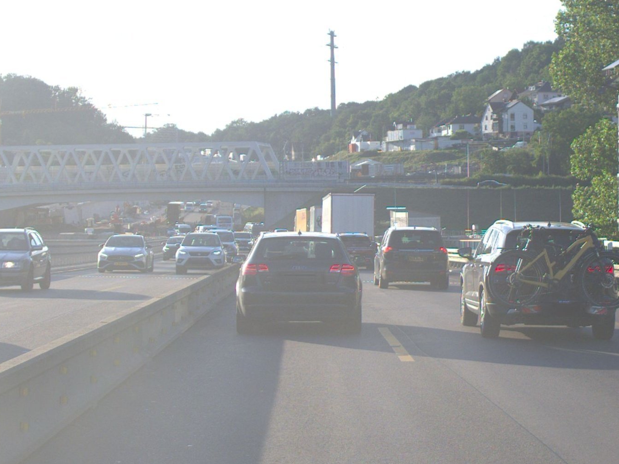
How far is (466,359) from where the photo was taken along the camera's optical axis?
17855 millimetres

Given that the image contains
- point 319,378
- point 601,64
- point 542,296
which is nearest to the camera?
point 319,378

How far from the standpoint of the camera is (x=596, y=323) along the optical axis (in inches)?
791

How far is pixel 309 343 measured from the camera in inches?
789

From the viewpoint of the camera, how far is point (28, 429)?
384 inches

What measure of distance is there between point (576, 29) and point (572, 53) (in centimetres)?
122

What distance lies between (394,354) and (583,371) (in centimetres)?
271

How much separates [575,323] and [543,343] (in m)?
0.76

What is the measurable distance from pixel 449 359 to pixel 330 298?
9.31 feet

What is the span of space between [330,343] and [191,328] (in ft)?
6.00

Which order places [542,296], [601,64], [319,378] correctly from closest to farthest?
1. [319,378]
2. [542,296]
3. [601,64]

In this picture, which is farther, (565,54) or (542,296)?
(565,54)

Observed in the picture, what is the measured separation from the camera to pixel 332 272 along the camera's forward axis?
20.2 m

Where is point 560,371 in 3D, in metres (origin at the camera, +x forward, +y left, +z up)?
(16.50, -2.64, -1.46)

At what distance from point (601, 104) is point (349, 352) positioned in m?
60.4

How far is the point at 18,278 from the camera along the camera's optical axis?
35702mm

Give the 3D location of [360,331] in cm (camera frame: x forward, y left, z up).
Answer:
(2076, -67, -131)

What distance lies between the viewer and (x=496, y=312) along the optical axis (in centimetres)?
2109

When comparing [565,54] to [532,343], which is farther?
[565,54]

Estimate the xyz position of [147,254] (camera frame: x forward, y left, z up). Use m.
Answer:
(58.71, 6.03, -0.82)

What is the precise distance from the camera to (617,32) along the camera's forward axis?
7299 cm

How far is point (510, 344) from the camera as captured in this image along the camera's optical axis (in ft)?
66.7
